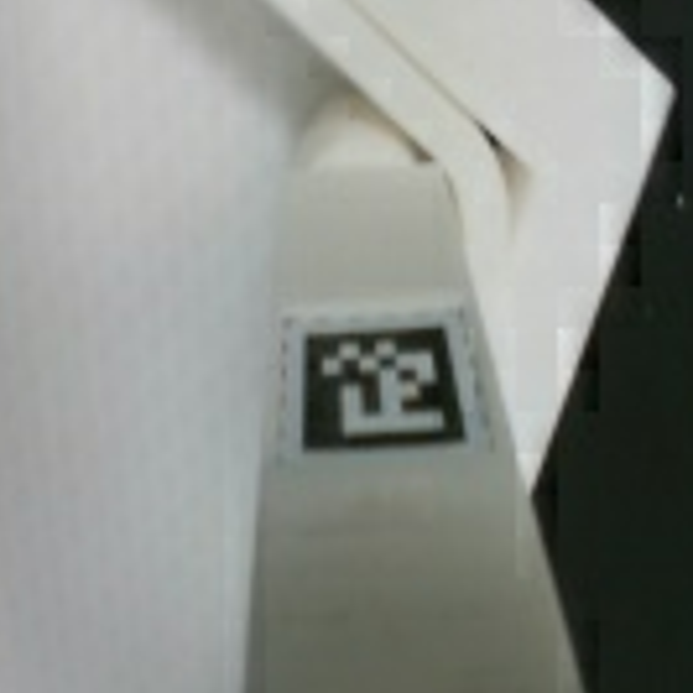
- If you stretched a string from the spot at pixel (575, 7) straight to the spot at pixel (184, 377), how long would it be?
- 10.0 centimeters
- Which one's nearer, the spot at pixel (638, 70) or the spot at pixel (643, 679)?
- the spot at pixel (638, 70)
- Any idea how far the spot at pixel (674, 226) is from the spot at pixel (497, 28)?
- 6.6 centimeters
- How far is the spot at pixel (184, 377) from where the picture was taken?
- 19.7 centimeters
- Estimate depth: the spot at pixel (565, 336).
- 17.0 centimeters
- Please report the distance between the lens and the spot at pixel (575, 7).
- 15.8 centimeters
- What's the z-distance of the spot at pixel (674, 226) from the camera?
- 19.8 centimeters
